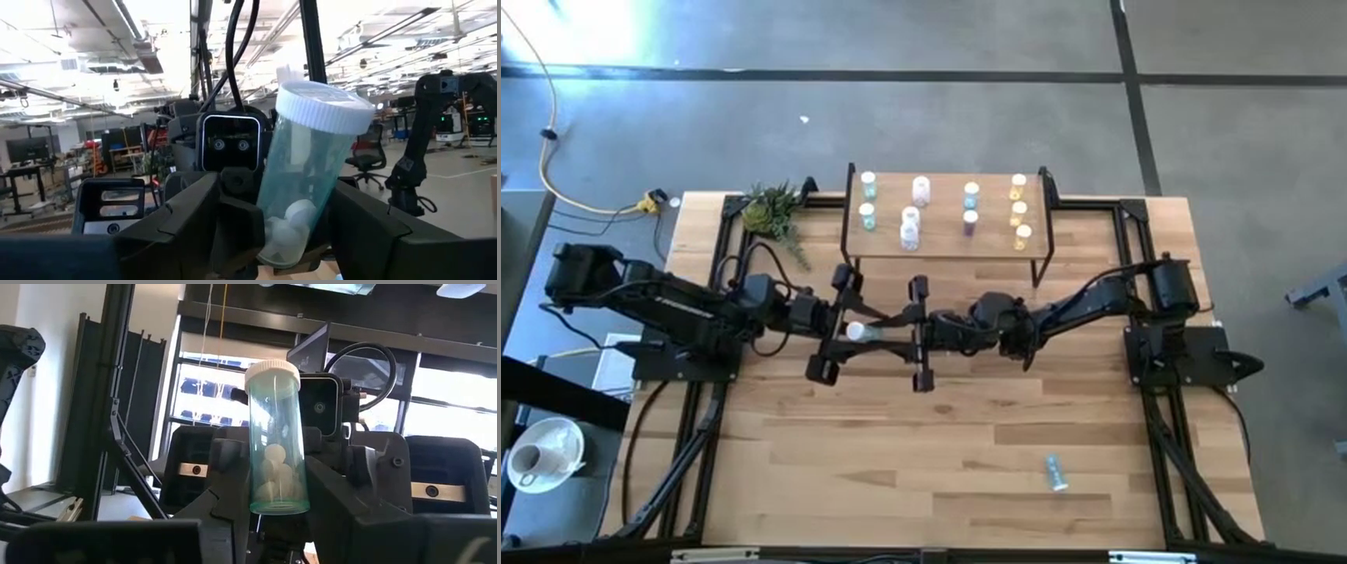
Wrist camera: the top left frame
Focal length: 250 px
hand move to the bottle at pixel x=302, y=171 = Right by 0.6 centimetres, then up by 2.1 centimetres, then back by 2.8 centimetres.
